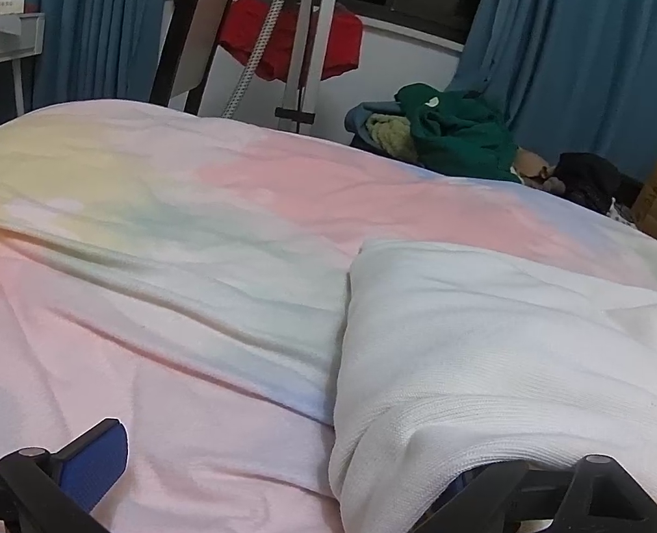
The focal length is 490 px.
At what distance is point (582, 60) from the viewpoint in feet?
5.022

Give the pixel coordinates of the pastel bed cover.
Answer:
(30, 313)

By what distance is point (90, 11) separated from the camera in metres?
1.428

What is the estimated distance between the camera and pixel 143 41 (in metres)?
1.510

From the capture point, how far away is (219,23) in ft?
3.729

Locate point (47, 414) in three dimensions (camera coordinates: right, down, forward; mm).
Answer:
(-110, 58, 162)

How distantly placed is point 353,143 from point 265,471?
57.01 inches

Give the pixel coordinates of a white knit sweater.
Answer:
(518, 365)

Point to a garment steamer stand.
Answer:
(303, 8)

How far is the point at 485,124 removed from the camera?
138.9 centimetres

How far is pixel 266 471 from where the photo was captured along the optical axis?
17.0 cm

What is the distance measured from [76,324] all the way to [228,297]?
8.4cm

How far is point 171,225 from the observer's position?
32.4 centimetres

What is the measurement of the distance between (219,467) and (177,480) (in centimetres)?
1.7

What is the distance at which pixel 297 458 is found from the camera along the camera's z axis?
0.593ft

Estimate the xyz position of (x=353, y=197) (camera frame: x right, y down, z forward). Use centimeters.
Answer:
(2.5, -6.8, 47.2)

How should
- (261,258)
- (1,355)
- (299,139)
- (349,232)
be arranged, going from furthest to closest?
(299,139) → (349,232) → (261,258) → (1,355)

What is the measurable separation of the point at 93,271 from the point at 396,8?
175.8cm

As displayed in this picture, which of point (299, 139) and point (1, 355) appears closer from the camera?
point (1, 355)

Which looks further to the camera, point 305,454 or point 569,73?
point 569,73
